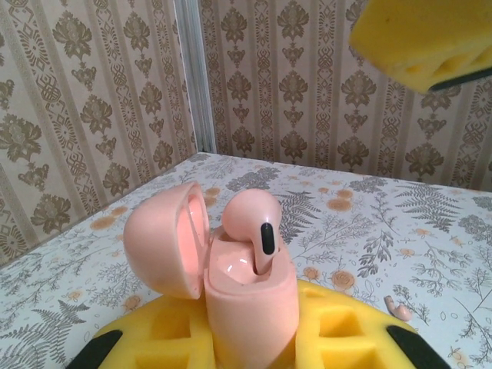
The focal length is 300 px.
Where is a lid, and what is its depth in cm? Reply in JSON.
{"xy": [165, 246], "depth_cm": 5.7}
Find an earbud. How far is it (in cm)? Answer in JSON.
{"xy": [254, 223], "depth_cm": 7.4}
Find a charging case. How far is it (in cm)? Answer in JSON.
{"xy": [250, 307], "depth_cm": 5.6}
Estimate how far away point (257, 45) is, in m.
0.669
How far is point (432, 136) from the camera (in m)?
0.575
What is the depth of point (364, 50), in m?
0.081
